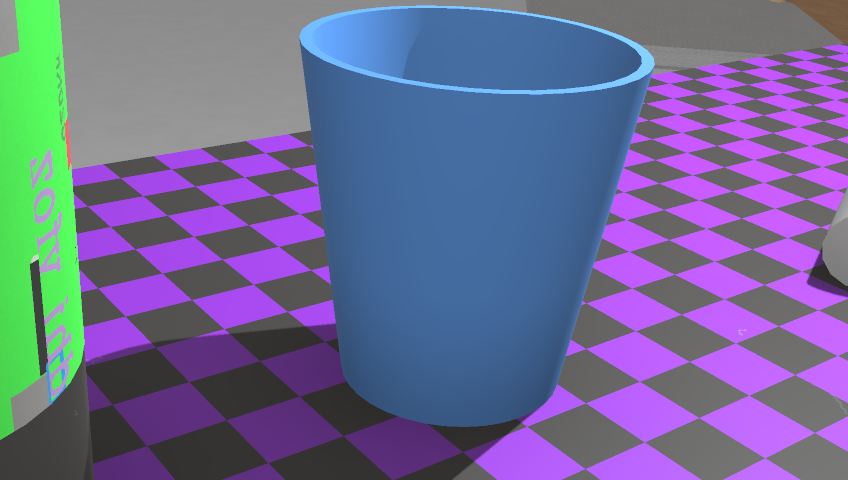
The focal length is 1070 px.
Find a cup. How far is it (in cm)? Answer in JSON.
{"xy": [464, 196], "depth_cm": 23.7}
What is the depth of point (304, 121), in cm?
250.0
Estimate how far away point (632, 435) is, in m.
0.274
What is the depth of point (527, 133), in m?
0.230
